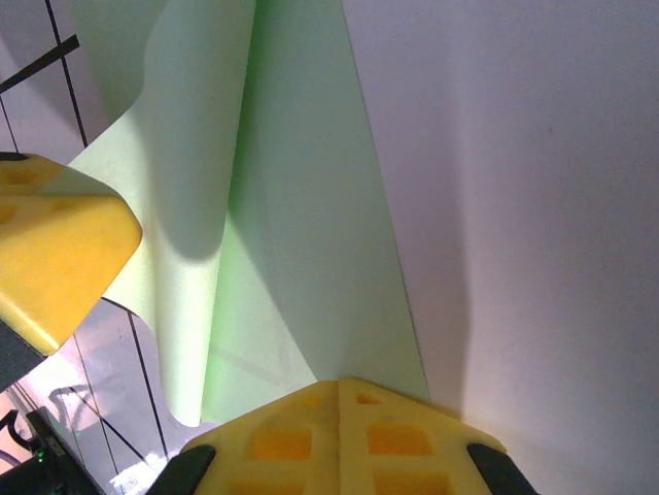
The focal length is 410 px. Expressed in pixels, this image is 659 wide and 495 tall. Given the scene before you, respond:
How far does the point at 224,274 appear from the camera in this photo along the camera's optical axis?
0.11m

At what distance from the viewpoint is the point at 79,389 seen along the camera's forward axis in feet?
0.93

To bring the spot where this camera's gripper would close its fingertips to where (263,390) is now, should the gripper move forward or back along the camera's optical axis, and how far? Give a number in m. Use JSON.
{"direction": "forward", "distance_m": 0.024}

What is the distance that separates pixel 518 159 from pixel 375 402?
51 mm

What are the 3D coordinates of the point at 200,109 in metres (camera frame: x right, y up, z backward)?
(-0.025, 0.027, -0.077)

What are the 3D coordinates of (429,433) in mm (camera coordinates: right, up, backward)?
(17, -30, -67)

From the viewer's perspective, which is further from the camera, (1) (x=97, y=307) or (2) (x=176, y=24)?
(1) (x=97, y=307)

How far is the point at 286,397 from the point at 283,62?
6.5 centimetres

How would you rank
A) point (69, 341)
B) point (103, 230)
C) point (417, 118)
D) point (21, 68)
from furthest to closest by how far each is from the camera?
point (69, 341)
point (21, 68)
point (103, 230)
point (417, 118)

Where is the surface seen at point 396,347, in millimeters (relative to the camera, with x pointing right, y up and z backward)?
(13, -18, -79)

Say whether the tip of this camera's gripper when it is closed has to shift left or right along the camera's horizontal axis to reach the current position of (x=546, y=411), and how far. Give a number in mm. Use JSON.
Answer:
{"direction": "right", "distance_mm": 32}

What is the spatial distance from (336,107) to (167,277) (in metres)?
0.06

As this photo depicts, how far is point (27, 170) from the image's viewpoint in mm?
113

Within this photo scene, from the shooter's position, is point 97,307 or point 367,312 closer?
point 367,312

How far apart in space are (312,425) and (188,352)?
0.06 m

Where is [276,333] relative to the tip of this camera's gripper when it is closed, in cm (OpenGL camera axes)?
(-1.6, 1.3, -1.1)

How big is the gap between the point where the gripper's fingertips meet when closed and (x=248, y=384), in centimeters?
3.9

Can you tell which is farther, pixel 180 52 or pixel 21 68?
pixel 21 68

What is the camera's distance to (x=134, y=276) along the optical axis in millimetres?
130

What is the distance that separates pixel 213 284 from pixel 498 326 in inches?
2.76

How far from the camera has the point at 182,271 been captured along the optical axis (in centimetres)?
10.0

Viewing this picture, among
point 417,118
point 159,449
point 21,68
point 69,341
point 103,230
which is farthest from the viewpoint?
point 69,341

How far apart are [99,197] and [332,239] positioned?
65mm

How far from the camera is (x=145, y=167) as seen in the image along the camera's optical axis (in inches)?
3.78

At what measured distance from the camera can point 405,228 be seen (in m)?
0.07

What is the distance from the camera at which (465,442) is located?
63mm

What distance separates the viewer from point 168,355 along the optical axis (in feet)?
0.40
